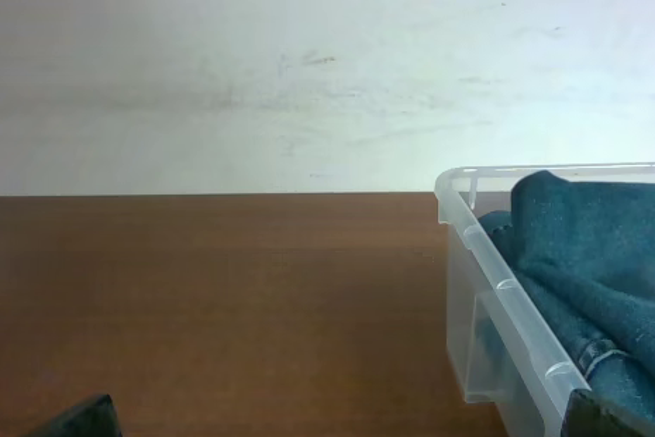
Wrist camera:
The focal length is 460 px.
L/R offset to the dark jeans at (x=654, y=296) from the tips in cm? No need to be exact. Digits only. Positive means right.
13
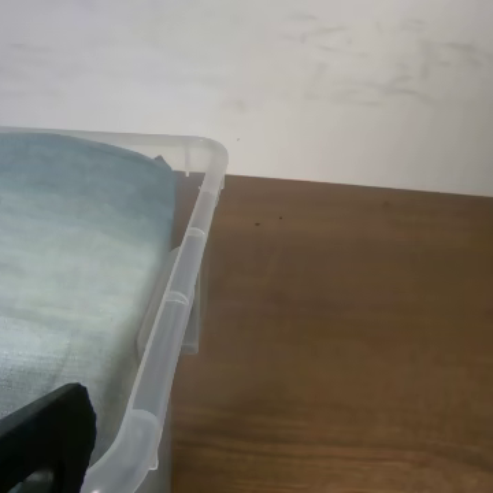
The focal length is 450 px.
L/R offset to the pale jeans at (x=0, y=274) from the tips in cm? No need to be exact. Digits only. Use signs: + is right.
-14
